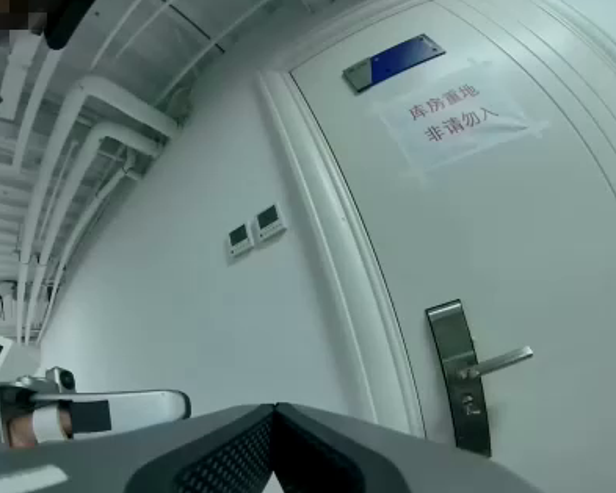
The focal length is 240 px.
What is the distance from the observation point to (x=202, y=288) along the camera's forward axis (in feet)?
2.347

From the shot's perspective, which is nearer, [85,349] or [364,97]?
[364,97]

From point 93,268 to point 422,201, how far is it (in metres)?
1.903

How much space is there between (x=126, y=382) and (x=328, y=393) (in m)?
1.103

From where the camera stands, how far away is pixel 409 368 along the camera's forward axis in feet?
1.395

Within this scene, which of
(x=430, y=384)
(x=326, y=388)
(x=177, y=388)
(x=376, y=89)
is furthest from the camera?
(x=177, y=388)

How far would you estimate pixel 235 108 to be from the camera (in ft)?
2.698

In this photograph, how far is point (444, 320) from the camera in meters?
0.419

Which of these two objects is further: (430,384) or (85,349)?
(85,349)

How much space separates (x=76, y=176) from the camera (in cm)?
87.0

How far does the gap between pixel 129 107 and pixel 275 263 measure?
0.923 m

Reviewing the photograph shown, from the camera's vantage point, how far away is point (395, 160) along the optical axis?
534 mm

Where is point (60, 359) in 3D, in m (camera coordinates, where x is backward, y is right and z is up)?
(-1.660, -2.868, -1.200)

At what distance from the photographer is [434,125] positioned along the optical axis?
0.504 meters

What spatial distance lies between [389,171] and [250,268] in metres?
0.431

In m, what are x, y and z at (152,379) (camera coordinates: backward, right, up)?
(-0.761, -0.649, -0.547)

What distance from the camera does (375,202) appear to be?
537mm

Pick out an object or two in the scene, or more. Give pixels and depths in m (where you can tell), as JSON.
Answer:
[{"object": "paper notice", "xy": [455, 118], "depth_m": 0.485}, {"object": "small blue plate", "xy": [394, 60]}]
